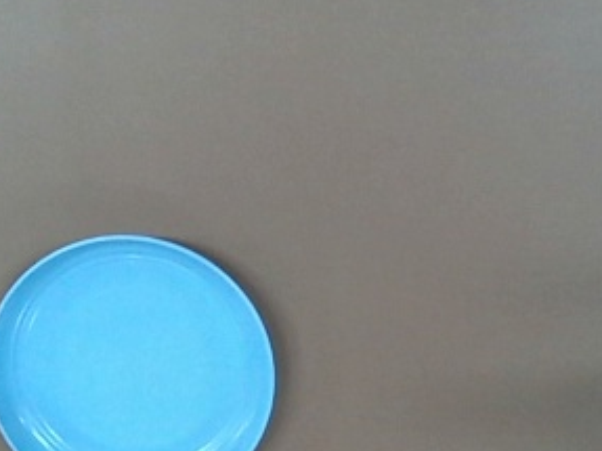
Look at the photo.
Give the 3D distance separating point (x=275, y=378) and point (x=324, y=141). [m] 0.17 meters
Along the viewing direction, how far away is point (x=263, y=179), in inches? 22 inches
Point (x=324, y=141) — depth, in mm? 544 millimeters
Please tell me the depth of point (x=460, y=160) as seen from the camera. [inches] 22 inches
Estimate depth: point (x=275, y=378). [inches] 22 inches
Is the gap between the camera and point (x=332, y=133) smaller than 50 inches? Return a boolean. True
